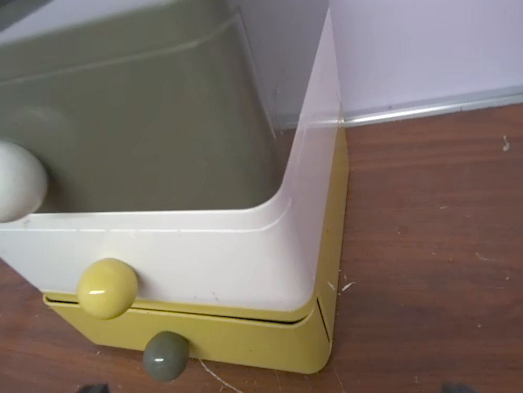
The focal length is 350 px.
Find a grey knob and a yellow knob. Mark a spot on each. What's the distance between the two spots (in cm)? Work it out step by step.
Grey knob: pixel (166, 355), depth ≈ 22.2 cm
Yellow knob: pixel (105, 288), depth ≈ 17.6 cm
Difference across the image ≈ 5.3 cm
Depth difference = 22.2 - 17.6 = 4.6 cm
Total distance = √(difference across the image² + depth difference²) = √(5.3² + 4.6²) = 7.0 cm
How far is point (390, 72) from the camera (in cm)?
38.1
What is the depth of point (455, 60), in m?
0.363
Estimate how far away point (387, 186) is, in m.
0.331
